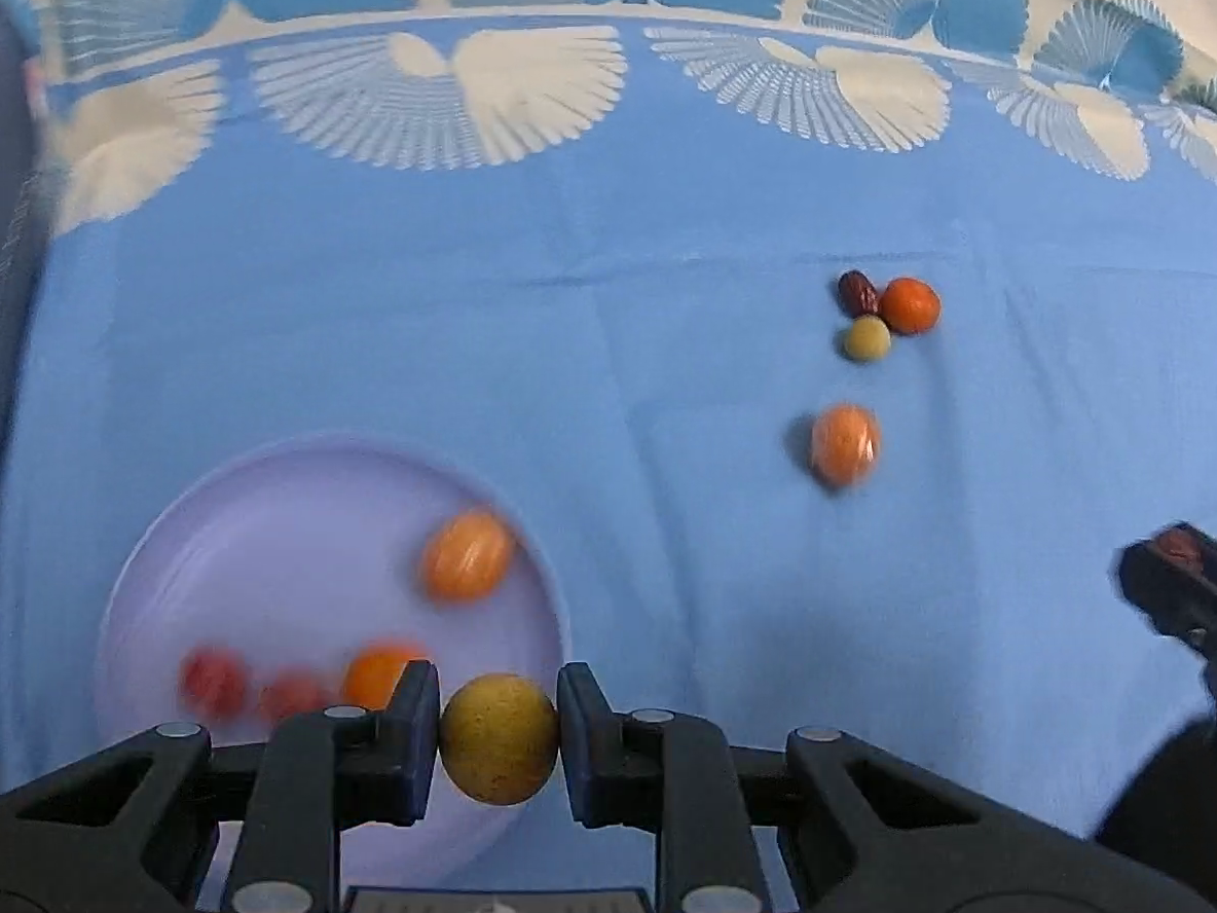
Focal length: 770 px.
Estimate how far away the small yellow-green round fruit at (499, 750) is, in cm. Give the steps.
Actual span ~ 2.3 cm
Edge pixels: (499, 673), (499, 805)
Apparent span = 805 - 673 = 132 px
Depth = focal length * actual span / apparent span = 770 * 2.3 / 132 = 13.4 cm
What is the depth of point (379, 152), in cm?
47.0
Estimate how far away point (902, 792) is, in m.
0.080
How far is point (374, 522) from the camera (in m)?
0.343
